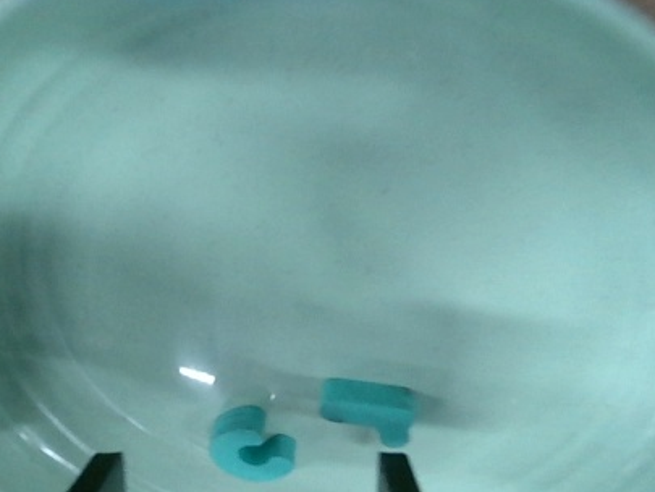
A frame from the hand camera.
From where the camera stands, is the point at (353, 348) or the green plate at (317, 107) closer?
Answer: green plate at (317, 107)
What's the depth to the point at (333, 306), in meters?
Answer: 0.154
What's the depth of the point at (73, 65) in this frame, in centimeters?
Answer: 11.5
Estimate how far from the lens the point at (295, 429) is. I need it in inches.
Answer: 7.0
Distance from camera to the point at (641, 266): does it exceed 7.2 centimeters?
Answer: yes
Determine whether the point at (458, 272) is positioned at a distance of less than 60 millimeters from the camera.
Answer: no
